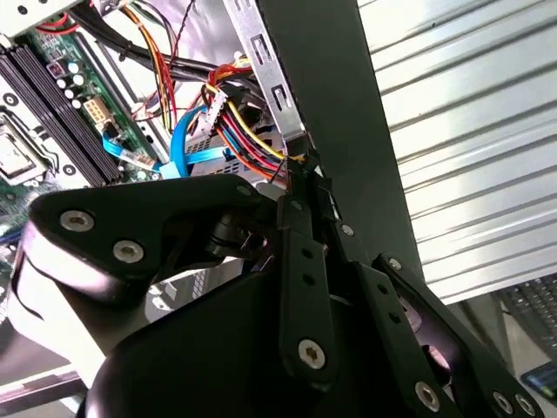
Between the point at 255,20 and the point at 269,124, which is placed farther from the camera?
the point at 269,124

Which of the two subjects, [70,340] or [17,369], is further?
[17,369]

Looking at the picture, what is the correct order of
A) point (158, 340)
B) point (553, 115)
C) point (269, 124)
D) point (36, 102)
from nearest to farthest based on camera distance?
point (158, 340)
point (269, 124)
point (36, 102)
point (553, 115)

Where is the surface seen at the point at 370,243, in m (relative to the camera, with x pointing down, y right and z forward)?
(0.021, 0.055, 0.204)

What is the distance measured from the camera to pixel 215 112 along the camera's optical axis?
15.7 cm

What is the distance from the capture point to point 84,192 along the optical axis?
76mm

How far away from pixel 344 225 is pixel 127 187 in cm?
7.7

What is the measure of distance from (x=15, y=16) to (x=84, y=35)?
168 mm

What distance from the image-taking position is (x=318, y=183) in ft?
0.508

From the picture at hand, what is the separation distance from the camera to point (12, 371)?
0.934ft

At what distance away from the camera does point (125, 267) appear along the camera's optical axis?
6.6 centimetres

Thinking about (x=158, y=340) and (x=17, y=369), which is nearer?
(x=158, y=340)

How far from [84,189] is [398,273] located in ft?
0.313

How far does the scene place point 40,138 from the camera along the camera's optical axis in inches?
12.58

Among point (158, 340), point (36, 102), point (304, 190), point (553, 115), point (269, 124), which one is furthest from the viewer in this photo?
point (553, 115)

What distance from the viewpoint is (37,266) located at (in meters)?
0.067

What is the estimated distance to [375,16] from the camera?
11.62 inches

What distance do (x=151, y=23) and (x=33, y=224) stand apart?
26.4 cm

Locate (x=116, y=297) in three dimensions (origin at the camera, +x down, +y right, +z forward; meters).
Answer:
(0.018, -0.031, 0.067)

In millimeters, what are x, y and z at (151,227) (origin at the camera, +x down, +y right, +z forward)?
(5, -28, 78)

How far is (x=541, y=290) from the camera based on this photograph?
58.5 centimetres

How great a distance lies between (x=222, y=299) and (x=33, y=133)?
33.4 cm

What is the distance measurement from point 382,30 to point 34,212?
31.6cm
